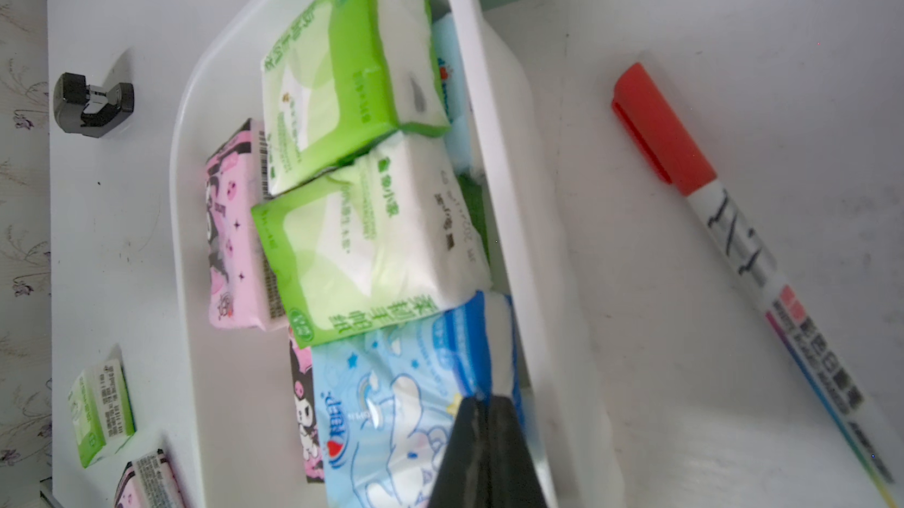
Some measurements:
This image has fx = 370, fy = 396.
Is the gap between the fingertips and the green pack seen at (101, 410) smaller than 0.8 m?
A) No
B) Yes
B) Yes
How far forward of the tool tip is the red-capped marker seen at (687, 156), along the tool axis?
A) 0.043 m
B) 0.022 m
A) 0.043 m
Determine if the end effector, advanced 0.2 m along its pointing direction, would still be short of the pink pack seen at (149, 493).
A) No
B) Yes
A) No
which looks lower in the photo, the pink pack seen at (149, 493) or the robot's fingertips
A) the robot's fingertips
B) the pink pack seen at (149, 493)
B) the pink pack seen at (149, 493)
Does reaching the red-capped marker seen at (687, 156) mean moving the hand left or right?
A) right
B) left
A) right
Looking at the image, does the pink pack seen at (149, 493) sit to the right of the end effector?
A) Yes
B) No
B) No
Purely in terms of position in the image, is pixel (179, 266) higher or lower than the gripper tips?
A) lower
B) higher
B) higher
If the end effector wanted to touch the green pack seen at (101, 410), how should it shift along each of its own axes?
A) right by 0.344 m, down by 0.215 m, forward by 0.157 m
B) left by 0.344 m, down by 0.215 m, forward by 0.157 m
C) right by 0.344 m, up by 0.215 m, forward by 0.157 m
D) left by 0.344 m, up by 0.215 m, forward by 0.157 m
B) left by 0.344 m, down by 0.215 m, forward by 0.157 m
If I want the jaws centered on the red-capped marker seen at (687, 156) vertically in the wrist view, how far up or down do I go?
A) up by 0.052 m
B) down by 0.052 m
A) up by 0.052 m
